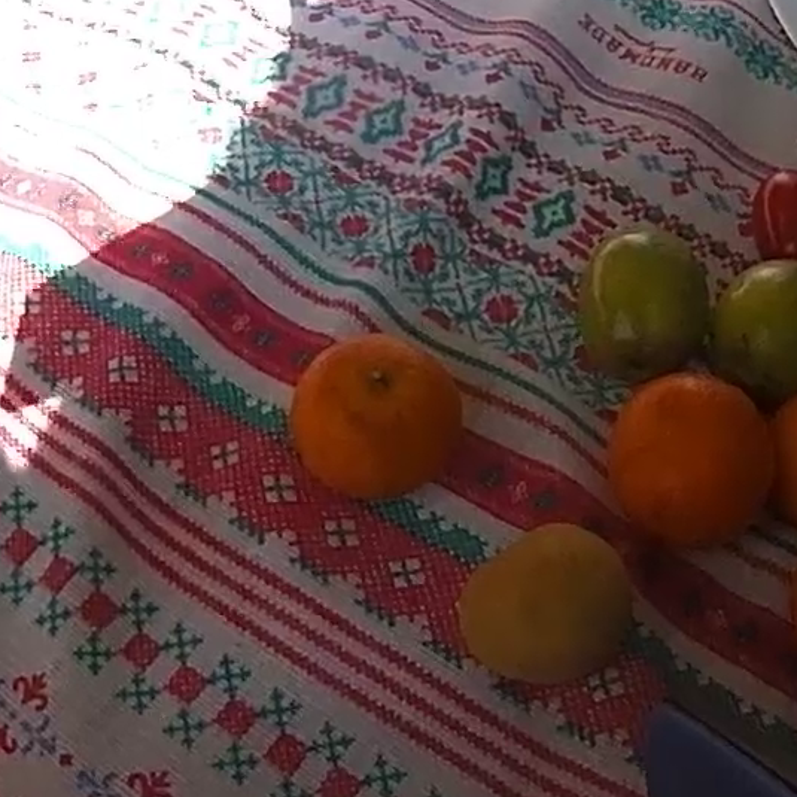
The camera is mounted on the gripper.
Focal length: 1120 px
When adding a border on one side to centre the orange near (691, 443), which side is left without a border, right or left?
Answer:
Left.
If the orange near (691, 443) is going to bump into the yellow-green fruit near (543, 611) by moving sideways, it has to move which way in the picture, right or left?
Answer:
Left.
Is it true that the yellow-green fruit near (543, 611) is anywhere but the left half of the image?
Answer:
Yes.
